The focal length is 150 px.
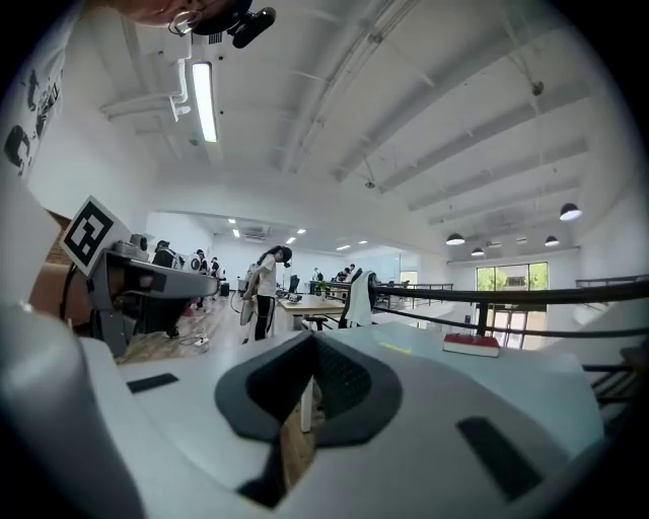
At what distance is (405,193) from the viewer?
4073 mm

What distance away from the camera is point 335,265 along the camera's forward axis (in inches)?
222.23

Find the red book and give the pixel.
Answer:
(471, 345)

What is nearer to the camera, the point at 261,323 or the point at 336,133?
the point at 261,323

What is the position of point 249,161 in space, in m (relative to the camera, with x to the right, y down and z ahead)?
(-1.525, -2.151, 2.895)

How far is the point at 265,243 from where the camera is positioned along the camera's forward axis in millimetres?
5744

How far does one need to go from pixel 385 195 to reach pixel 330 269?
3.130m

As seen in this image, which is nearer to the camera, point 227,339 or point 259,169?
point 227,339

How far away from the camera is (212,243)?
5.038 m

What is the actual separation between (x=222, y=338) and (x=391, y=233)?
4908 millimetres

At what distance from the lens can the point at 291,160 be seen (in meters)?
2.806

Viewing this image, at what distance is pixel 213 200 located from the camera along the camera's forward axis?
8.704 feet

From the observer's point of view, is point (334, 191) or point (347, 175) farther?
point (334, 191)

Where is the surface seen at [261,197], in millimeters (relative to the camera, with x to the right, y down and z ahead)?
(-1243, -1325, 3055)

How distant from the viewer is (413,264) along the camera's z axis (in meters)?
5.077

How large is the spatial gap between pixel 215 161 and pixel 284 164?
1.448m

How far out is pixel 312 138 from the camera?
219.9cm

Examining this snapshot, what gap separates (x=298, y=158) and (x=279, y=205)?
1.059 metres
